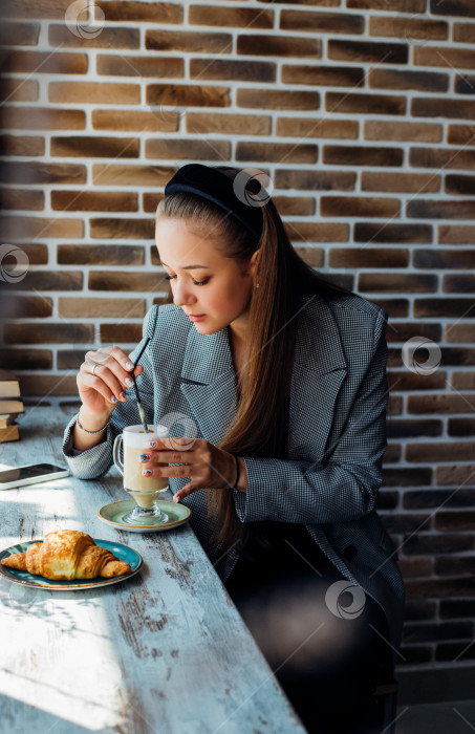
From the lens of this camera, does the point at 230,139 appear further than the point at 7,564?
Yes

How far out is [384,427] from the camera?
5.45 feet

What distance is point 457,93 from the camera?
2344 millimetres

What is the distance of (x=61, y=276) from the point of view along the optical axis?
221cm

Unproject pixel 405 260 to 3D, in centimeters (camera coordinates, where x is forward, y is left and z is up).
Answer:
(237, -55, 35)

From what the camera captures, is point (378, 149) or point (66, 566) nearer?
point (66, 566)

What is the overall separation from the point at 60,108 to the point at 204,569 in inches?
61.8

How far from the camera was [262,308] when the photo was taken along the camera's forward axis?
162 cm

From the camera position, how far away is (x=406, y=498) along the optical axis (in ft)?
7.98

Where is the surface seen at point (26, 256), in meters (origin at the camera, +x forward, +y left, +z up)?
(2.19, 0.63, 0.33)

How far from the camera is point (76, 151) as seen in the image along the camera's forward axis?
7.13 ft

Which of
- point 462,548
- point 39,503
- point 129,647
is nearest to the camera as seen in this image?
point 129,647

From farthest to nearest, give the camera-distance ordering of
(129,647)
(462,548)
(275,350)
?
(462,548) → (275,350) → (129,647)

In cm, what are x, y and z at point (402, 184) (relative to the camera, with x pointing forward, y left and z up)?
(235, -53, 59)

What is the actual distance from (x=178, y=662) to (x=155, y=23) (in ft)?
6.23

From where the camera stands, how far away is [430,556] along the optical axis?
2.48 meters

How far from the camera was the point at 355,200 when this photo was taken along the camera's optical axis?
2.32 meters

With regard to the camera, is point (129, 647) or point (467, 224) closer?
point (129, 647)

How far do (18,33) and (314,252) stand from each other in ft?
3.55

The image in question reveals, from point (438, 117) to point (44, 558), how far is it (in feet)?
6.33

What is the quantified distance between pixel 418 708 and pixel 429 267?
146 centimetres

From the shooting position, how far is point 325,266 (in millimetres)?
2328

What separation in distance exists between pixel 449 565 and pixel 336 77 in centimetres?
166
